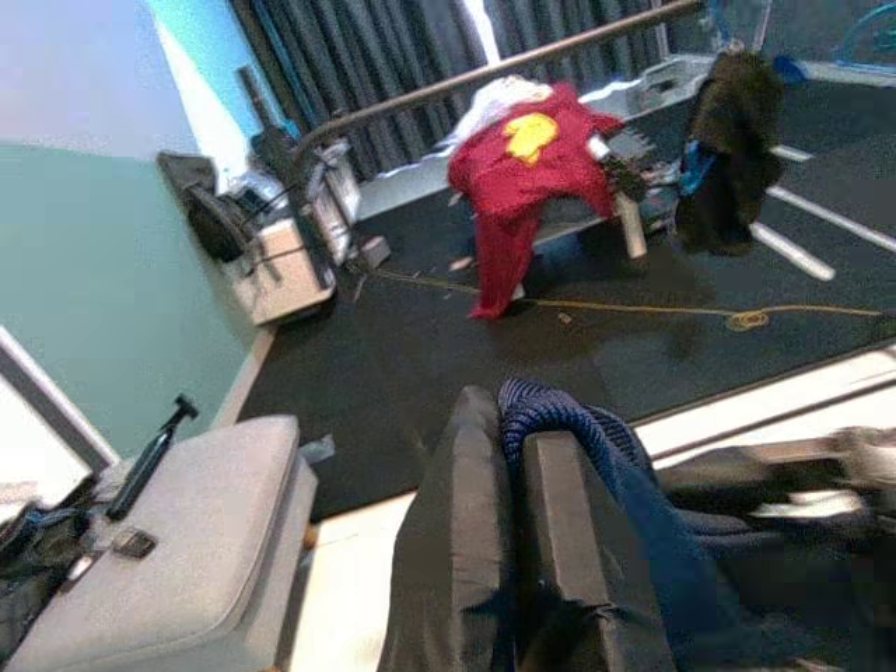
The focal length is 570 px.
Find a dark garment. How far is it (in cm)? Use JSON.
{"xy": [730, 168], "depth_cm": 71.6}
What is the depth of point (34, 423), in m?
1.152
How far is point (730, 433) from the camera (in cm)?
119.6
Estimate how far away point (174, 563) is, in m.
0.910
